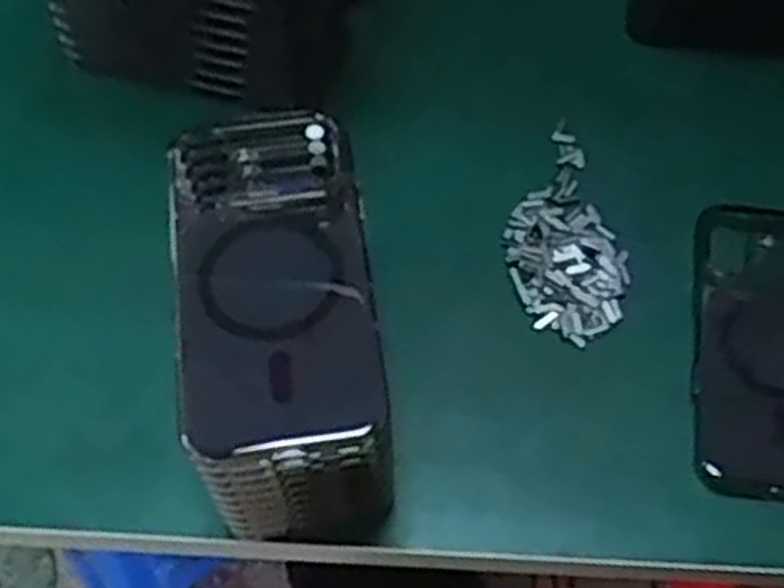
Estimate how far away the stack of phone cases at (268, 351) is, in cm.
42.9
